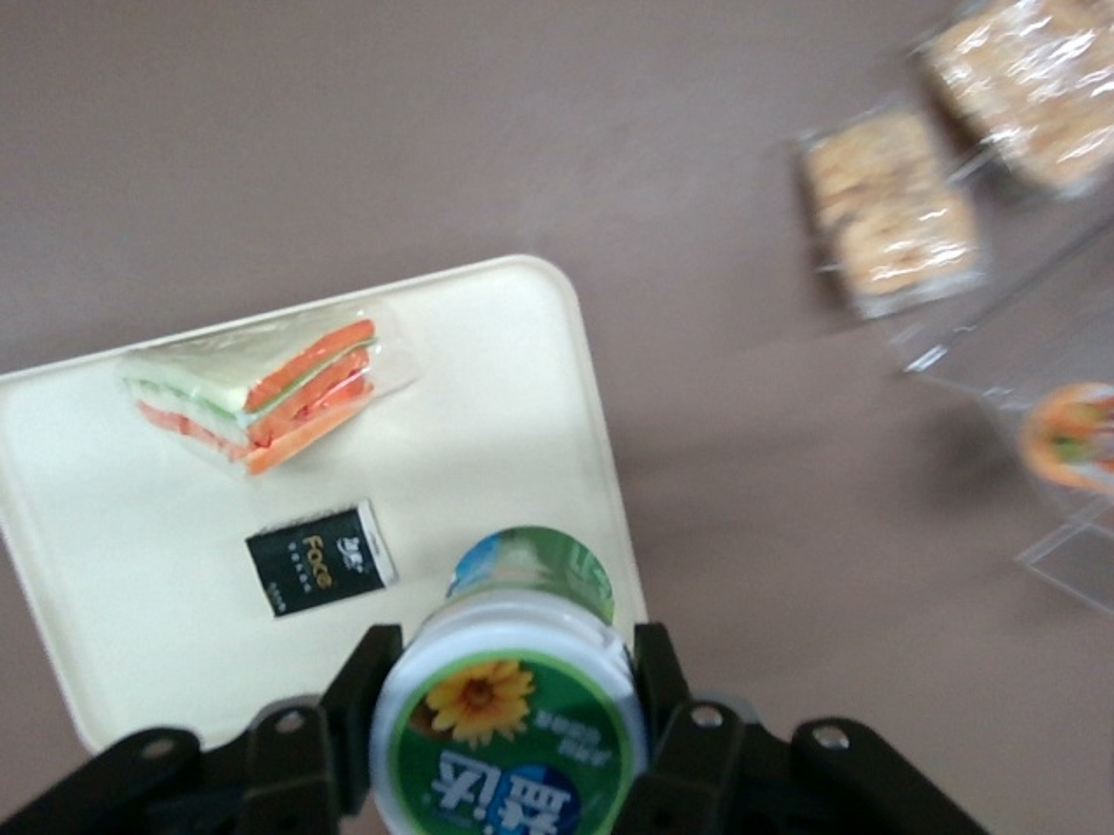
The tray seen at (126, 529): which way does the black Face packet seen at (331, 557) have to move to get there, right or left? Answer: left
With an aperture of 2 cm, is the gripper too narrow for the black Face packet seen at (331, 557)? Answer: yep
